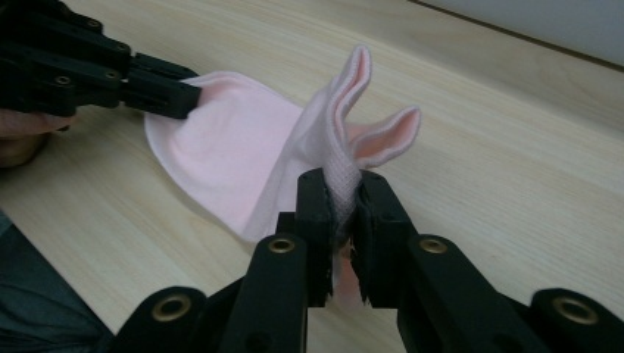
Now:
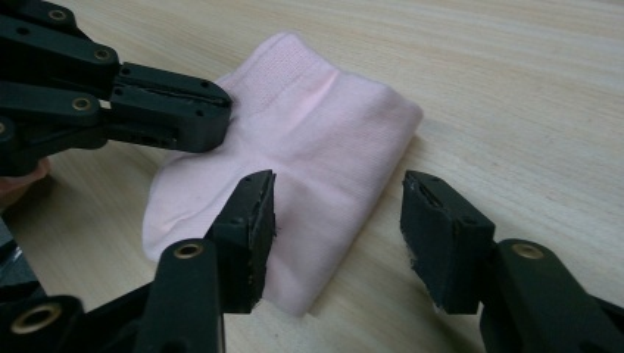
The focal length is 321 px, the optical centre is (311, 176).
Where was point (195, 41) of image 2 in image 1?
[162, 50]
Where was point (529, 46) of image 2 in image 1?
[387, 81]
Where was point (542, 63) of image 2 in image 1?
[392, 93]
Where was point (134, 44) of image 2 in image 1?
hidden
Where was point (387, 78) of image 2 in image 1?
[302, 93]
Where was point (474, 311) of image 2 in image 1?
on the gripper
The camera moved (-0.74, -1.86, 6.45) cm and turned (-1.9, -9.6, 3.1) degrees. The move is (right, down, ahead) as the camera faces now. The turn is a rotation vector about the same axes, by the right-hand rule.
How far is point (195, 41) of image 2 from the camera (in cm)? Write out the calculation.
Same point in image 1: (162, 50)
Lens distortion: small
Corrected for the turn = (162, 50) rotated by (1.9, 9.6, -3.1) degrees = (215, 52)
Disparity in x = 215 - 195 = 20 px
Pixels from centre = 215 - 311 = -96 px
Depth = (focal length × move right - pixels from centre × move ahead) / disparity = (321 × (-0.74) - (-96) × 6.45) / 20 = (-237.54 - (-619.2)) / 20 = 381.66 / 20 = 19.1 cm
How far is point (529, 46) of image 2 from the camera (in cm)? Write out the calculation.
Same point in image 1: (387, 81)
Lens distortion: small
Corrected for the turn = (387, 81) rotated by (1.9, 9.6, -3.1) degrees = (442, 58)
Disparity in x = 442 - 529 = -87 px
Pixels from centre = 442 - 311 = 131 px
Depth = (focal length × move right - pixels from centre × move ahead) / disparity = (321 × (-0.74) - 131 × 6.45) / (-87) = (-237.54 - 844.95) / (-87) = -1082.49 / (-87) = 12.4 cm
